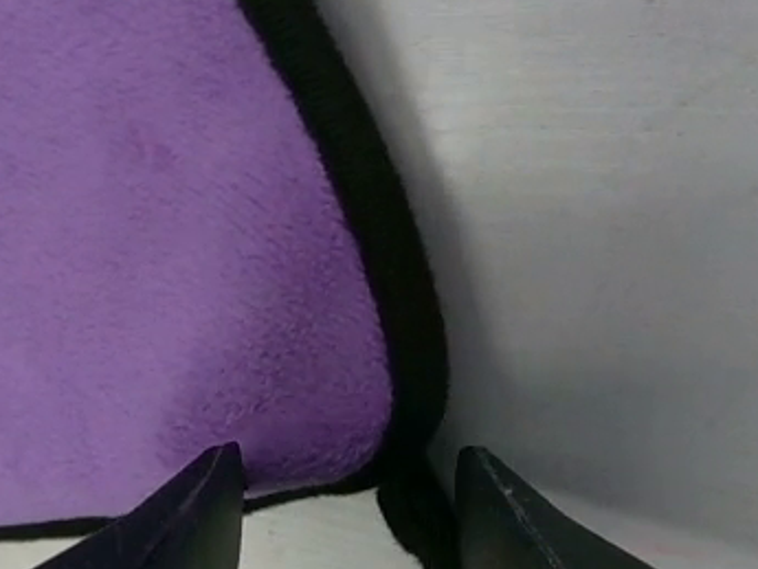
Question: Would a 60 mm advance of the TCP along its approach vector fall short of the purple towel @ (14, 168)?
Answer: no

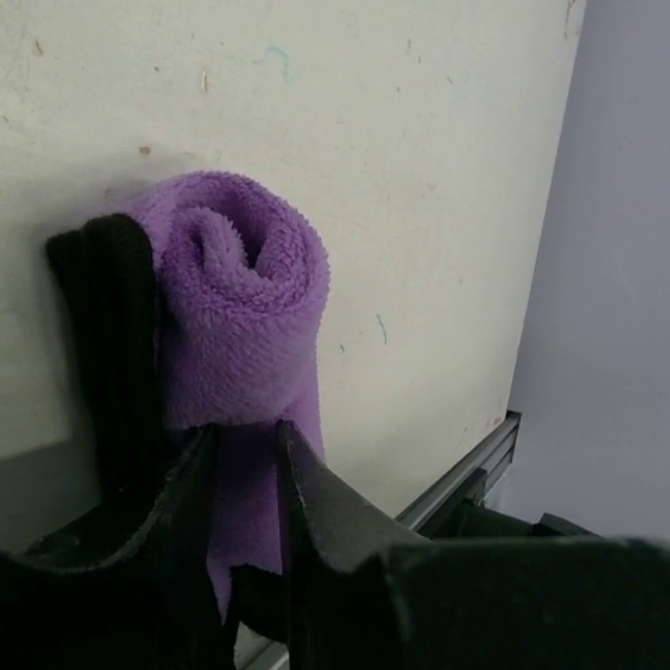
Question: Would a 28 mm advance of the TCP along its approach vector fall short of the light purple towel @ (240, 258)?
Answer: no

